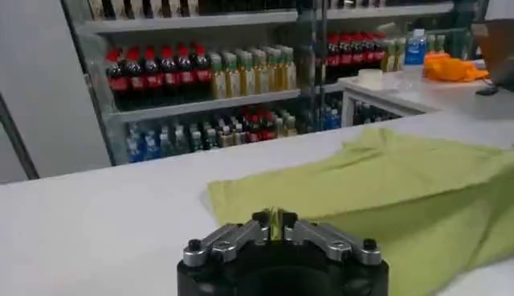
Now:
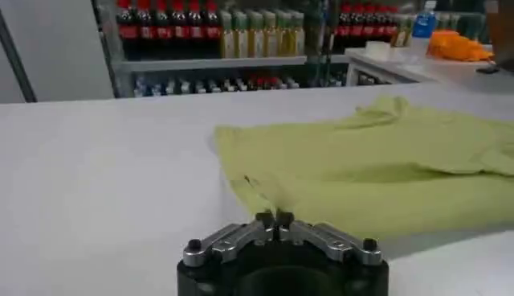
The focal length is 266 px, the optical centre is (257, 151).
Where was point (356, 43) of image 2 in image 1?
[348, 72]
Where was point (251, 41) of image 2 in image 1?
[243, 80]
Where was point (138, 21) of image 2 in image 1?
[128, 72]
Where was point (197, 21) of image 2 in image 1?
[187, 66]
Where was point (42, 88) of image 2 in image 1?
[36, 142]
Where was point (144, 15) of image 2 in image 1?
[134, 66]
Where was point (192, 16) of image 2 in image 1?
[181, 62]
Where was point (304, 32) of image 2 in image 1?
[295, 66]
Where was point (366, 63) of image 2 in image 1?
[361, 93]
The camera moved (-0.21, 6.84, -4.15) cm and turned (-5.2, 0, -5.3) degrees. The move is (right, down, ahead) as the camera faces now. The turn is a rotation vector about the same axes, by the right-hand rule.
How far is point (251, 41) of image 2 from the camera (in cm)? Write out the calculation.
Match in image 1: (243, 80)
Lens distortion: small
With the camera's turn undone = (243, 80) rotated by (5.2, 0, 5.3) degrees = (251, 52)
Shift in y = 52 - 41 = 11 px
Pixels from centre = 52 - 151 = -99 px
Depth = (focal length * move down - pixels from centre * move ahead) / shift = (266 * 6.84 - (-99) * (-4.15)) / 11 = (1819.44 - 410.85) / 11 = 1408.59 / 11 = 128.1 cm
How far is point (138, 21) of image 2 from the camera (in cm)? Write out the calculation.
Match in image 1: (128, 72)
Lens distortion: small
With the camera's turn undone = (128, 72) rotated by (5.2, 0, 5.3) degrees = (133, 33)
Shift in y = 33 - 21 = 12 px
Pixels from centre = 33 - 151 = -118 px
Depth = (focal length * move down - pixels from centre * move ahead) / shift = (266 * 6.84 - (-118) * (-4.15)) / 12 = (1819.44 - 489.7) / 12 = 1329.74 / 12 = 110.8 cm
